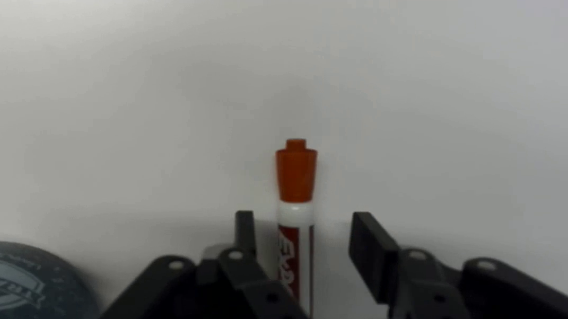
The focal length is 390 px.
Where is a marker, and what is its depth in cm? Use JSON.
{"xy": [295, 158], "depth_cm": 17.0}
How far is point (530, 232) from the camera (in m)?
0.234
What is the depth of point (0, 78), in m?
0.156
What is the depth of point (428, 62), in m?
0.198
